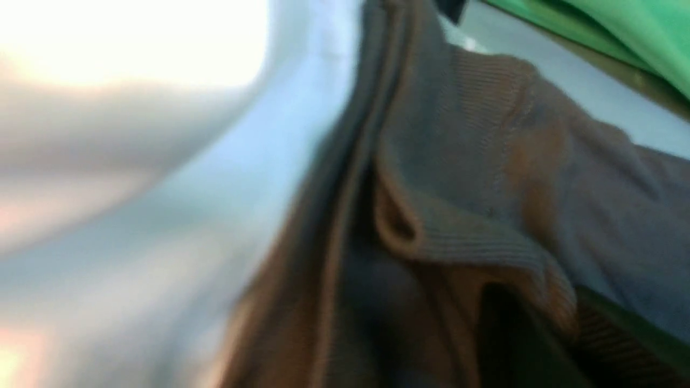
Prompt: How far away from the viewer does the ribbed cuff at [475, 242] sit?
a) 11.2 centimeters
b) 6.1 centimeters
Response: a

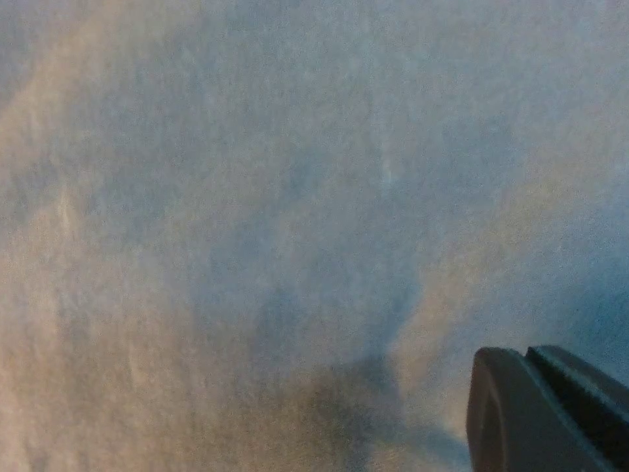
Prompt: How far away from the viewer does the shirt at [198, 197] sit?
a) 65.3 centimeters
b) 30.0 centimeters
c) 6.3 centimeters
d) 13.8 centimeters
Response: d

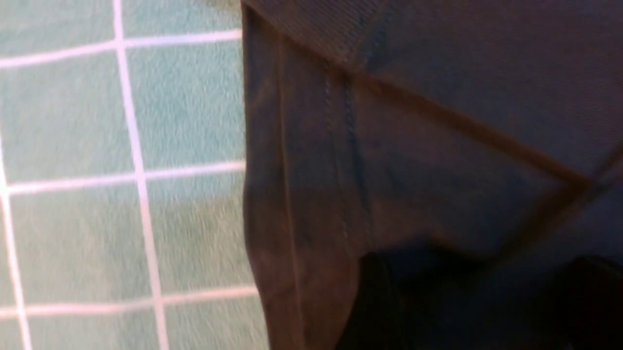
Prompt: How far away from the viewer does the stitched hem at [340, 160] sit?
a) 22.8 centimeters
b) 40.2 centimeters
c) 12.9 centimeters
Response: c

